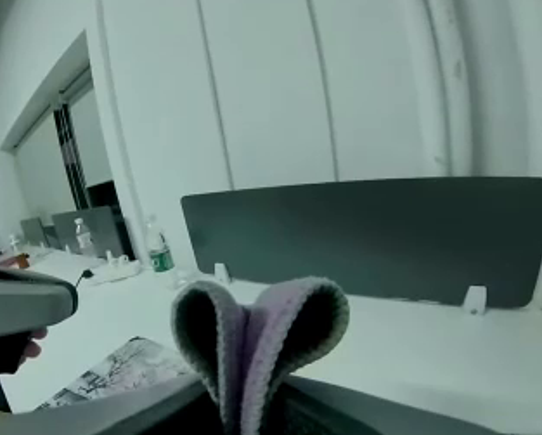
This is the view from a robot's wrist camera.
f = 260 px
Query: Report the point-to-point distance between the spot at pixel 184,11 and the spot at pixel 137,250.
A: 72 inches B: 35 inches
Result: B
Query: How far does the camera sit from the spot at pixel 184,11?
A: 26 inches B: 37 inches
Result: A
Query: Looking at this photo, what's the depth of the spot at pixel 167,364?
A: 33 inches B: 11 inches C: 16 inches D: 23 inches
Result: C
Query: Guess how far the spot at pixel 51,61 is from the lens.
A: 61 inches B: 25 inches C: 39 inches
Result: C
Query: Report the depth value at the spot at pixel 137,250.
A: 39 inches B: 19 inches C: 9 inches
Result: A
